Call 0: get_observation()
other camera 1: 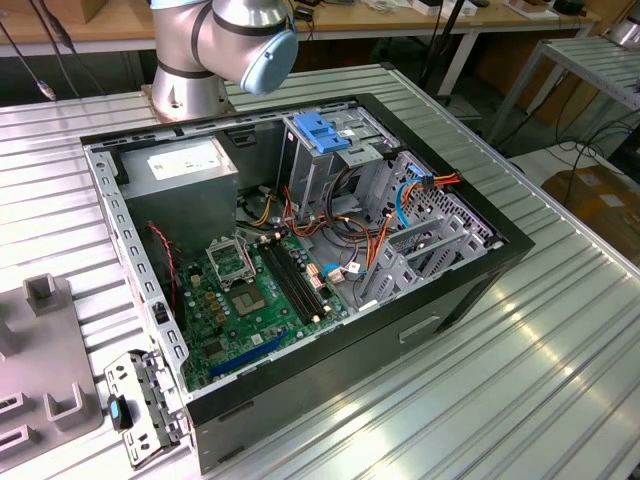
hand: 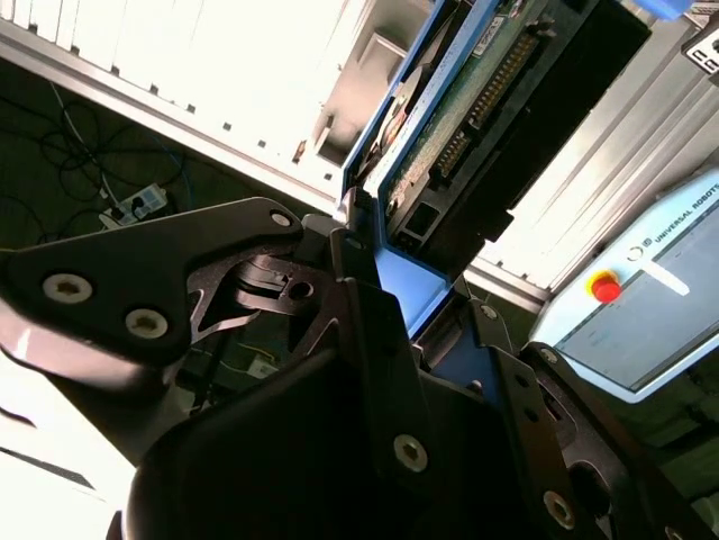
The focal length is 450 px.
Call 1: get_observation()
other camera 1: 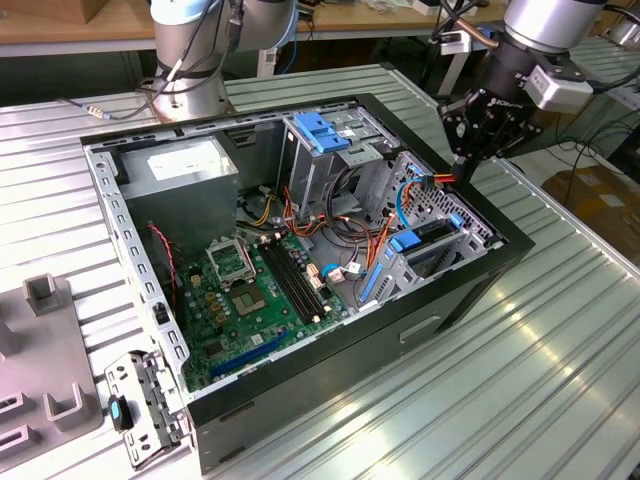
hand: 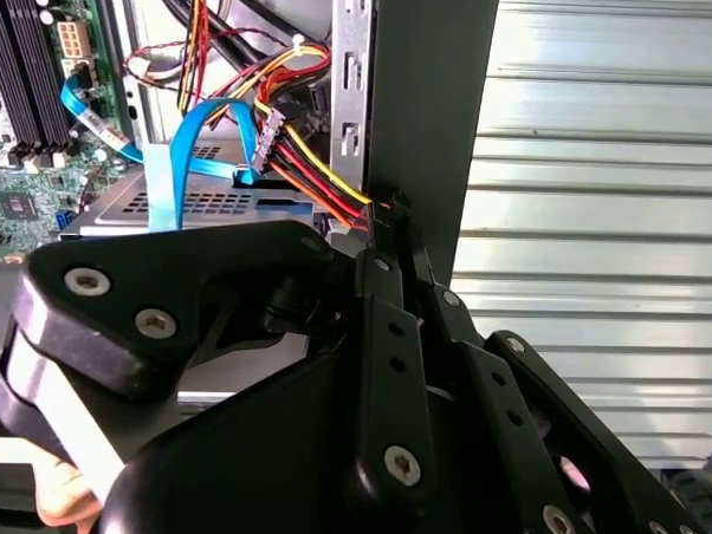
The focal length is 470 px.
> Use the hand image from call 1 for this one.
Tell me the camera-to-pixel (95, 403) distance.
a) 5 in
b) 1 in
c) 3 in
c
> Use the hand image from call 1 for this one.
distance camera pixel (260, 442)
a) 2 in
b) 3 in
b
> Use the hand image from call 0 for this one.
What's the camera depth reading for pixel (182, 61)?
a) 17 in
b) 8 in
a
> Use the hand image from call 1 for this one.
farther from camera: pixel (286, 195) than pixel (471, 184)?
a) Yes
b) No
b
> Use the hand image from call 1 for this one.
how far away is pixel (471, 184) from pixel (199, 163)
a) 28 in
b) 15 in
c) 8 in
c
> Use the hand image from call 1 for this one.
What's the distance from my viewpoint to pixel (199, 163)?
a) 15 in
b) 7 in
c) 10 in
c
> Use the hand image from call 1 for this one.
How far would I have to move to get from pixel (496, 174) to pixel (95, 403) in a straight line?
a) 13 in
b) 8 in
a
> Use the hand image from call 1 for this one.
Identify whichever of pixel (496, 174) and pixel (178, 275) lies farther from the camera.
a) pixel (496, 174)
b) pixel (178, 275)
a
